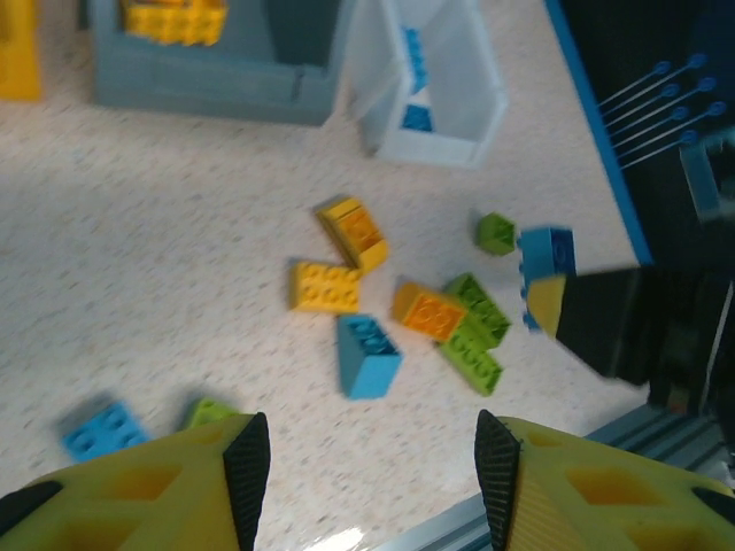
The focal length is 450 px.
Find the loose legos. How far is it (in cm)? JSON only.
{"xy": [368, 357], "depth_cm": 29.5}
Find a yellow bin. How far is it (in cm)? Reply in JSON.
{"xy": [17, 63], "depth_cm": 22.8}
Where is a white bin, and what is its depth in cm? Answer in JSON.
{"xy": [442, 103], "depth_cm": 45.3}
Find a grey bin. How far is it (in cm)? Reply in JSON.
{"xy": [213, 80], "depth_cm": 27.6}
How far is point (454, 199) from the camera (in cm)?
44.5
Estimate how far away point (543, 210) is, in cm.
52.6
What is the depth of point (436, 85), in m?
0.46
